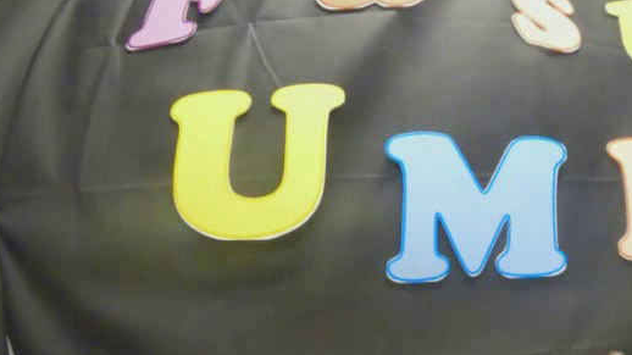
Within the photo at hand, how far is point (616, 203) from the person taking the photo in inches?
26.25

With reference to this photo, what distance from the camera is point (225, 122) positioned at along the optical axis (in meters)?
0.80

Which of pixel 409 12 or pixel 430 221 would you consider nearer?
pixel 430 221

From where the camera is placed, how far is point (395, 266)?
0.70 metres

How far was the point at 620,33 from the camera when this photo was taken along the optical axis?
80.9cm

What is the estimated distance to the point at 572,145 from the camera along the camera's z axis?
2.360 ft

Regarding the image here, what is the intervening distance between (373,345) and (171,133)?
0.65 metres

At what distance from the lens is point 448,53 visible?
2.669 ft

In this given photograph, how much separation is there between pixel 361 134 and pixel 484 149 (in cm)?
25.3

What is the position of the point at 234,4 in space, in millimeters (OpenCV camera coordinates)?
(-236, -514, 914)

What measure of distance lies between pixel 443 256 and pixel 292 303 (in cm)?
31.0

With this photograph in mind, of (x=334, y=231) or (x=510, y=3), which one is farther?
(x=510, y=3)

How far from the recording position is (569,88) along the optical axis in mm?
762

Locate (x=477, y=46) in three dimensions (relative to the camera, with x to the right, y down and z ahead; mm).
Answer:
(350, -363, 813)

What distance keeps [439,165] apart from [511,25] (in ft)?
1.61

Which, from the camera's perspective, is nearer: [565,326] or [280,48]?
[565,326]

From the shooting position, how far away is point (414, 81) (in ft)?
2.62

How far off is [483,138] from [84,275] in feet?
3.06

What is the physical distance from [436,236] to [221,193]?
431mm

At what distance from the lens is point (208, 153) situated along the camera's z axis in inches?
30.88

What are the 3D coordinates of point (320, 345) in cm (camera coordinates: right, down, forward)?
(-0.4, 36.3, 68.9)
